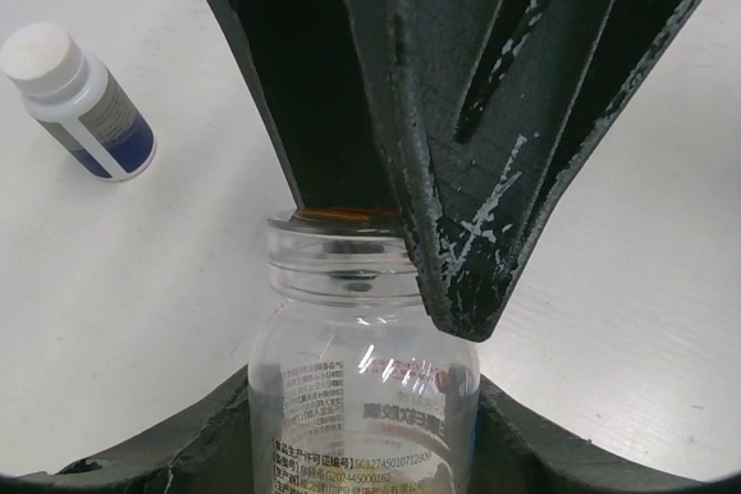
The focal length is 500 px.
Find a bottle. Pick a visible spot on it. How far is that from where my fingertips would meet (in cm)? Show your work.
Where the fingertips would meet: pixel (364, 373), depth ≈ 14.9 cm
Bottle: pixel (72, 95), depth ≈ 27.2 cm
Ahead = object depth − fingertip depth = 27.2 − 14.9 = 12.3 cm
Right of the fingertips ≈ -16.0 cm
Down from the fingertips ≈ -13.7 cm
Total distance = √(ahead² + right² + down²) = √(12.3² + (-16.0)² + (-13.7)²) = 24.4 cm
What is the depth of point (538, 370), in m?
0.273
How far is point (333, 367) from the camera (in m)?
0.092
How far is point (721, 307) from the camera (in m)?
0.275
